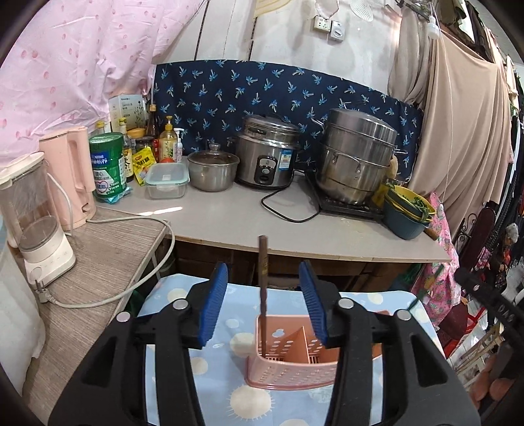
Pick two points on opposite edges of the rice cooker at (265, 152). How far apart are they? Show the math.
True size ≈ 22.7 cm
Edges: (236, 148), (295, 157)
Apparent size = √((295 − 236)² + (157 − 148)²) = 60 px
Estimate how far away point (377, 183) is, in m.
0.653
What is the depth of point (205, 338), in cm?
6.4
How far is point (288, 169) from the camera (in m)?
0.741
